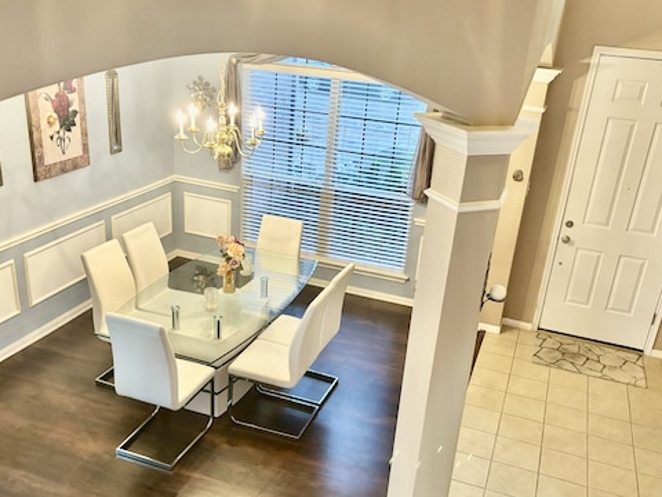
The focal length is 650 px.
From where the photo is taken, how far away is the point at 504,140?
7.72 ft

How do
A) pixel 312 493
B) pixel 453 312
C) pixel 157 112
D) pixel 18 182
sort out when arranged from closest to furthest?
pixel 453 312 → pixel 312 493 → pixel 18 182 → pixel 157 112

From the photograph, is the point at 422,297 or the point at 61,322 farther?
the point at 61,322

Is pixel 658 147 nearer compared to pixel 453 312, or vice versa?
pixel 453 312

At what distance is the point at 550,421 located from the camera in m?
4.52

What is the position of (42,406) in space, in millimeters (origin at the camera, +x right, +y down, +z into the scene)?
(-1964, 1074, 4332)

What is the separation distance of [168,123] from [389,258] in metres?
2.57

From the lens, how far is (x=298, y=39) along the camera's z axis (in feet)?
7.14

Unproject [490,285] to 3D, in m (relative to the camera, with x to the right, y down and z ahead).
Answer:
(1.36, 0.31, 5.49)

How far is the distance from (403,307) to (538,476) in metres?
2.48

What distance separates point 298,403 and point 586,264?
2698mm

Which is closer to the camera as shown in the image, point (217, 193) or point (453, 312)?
point (453, 312)

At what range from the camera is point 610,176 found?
16.9 feet

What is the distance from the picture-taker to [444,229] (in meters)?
2.56

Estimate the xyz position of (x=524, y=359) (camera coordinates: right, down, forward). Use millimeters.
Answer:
(1598, 918, 5295)

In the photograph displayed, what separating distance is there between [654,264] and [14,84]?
4.91 m

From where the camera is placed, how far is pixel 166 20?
2049 millimetres

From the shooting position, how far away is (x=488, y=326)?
5.68 m

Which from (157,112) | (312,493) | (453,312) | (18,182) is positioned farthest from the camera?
(157,112)

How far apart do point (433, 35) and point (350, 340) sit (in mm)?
3643

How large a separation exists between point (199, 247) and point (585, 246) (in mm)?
3839

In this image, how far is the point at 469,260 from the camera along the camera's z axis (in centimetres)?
261

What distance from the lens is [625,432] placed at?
175 inches
